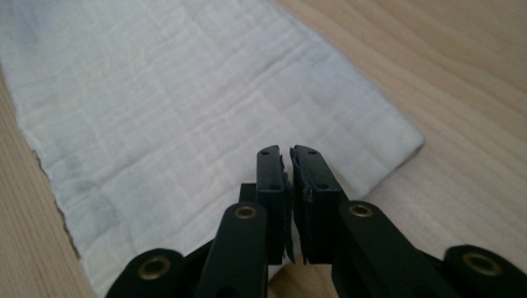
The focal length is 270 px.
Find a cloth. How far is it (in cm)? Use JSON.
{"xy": [159, 86], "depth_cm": 14.1}
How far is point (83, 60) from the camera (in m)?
0.152
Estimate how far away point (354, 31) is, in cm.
14.3
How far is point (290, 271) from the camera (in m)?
0.103
